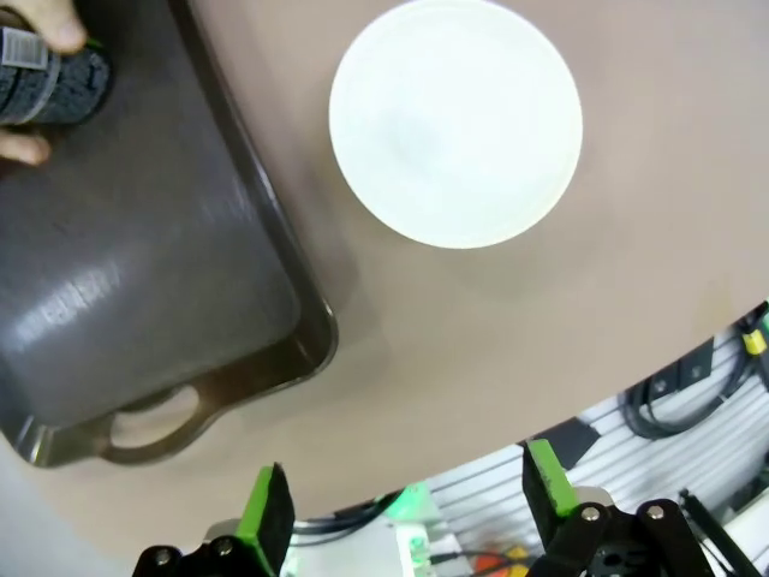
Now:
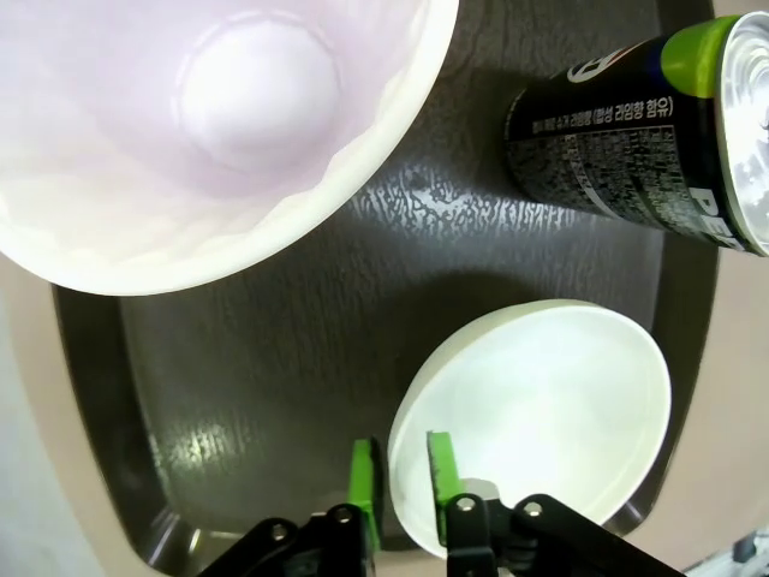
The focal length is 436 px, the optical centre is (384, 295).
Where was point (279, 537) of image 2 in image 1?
on the gripper
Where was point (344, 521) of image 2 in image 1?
on the gripper
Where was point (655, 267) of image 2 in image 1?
[200, 101]
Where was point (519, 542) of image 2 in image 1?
on the gripper
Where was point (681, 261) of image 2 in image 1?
[209, 82]
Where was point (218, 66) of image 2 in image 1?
out of view
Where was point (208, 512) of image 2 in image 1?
[48, 413]
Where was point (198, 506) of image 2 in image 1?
[42, 410]
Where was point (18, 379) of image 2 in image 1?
out of view
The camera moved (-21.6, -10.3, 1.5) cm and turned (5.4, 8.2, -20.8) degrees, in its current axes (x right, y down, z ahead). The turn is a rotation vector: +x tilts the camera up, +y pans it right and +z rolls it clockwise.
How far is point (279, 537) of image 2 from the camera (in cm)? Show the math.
In image 1: it moves with the camera, so can't triangulate
Estimated depth ≈ 8.5 cm
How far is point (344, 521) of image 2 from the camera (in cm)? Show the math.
In image 1: it moves with the camera, so can't triangulate
Estimated depth ≈ 9.3 cm
